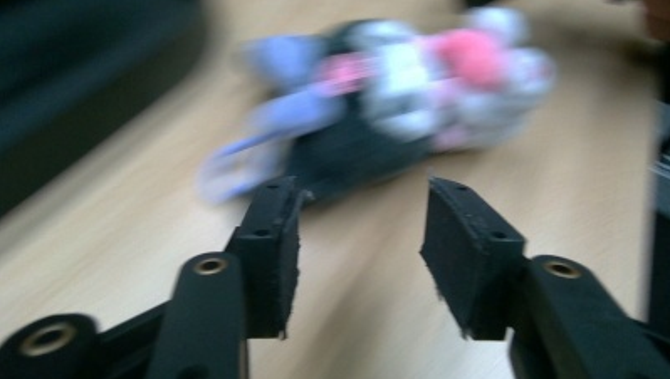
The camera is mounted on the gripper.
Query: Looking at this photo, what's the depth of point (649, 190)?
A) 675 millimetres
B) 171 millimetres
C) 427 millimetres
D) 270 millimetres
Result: B
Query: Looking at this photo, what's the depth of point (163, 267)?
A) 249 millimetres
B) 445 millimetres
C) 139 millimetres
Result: C
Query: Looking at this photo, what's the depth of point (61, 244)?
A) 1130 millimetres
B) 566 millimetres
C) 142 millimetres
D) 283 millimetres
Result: C
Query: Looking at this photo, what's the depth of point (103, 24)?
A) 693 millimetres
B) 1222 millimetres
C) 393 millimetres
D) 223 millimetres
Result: D
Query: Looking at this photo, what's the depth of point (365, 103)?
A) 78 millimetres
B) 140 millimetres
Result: B
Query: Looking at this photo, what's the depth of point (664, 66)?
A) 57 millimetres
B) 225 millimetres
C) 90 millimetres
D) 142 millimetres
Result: B
